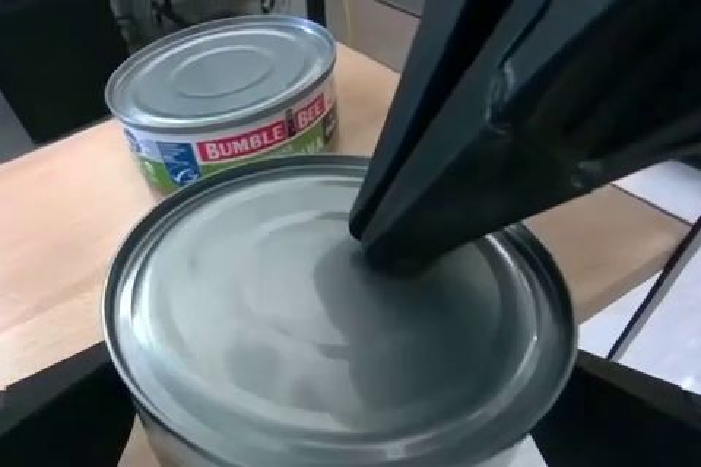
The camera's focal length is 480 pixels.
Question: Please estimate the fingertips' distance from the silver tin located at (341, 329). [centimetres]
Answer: 2.0

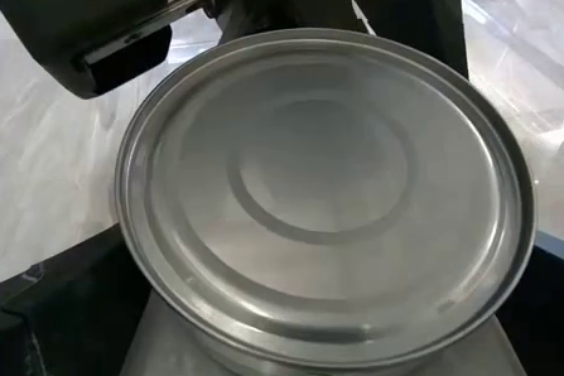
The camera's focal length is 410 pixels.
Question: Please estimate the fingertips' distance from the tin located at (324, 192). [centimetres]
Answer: 2.4

